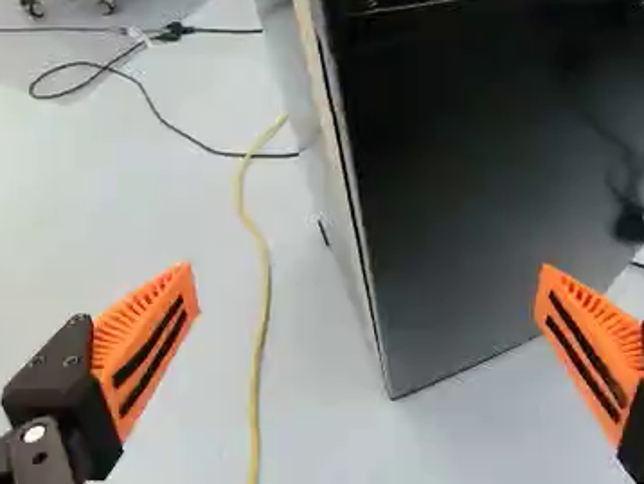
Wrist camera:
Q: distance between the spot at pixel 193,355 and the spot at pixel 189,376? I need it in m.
0.043

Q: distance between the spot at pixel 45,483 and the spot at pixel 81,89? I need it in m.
1.787

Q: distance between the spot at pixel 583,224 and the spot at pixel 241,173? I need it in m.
0.936

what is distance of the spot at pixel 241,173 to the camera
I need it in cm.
123.5

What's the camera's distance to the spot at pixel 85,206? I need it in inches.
49.6

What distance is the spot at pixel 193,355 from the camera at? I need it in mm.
971

